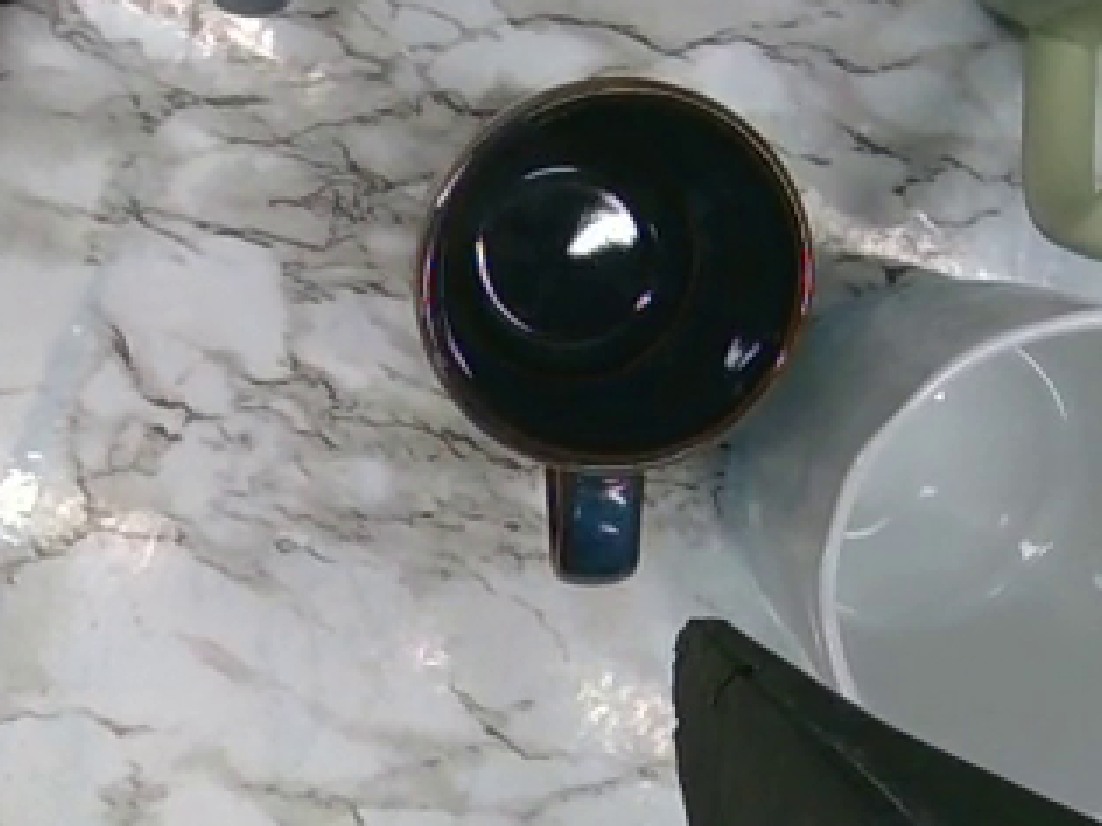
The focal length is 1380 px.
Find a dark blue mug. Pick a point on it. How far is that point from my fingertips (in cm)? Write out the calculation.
Where the fingertips would meet: at (306, 655), depth ≈ 14.9 cm
Dark blue mug: at (613, 271), depth ≈ 28.9 cm
Ahead = object depth − fingertip depth = 28.9 − 14.9 = 14.0 cm
Right of the fingertips ≈ 5.9 cm
Down from the fingertips ≈ -6.2 cm
Distance = √(ahead² + right² + down²) = √(14.0² + 5.9² + (-6.2)²) = 16.4 cm
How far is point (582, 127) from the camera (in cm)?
25.1
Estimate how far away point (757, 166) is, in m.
0.217
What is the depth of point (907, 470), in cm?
30.5
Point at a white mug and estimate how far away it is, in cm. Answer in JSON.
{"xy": [1058, 533], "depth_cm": 30.5}
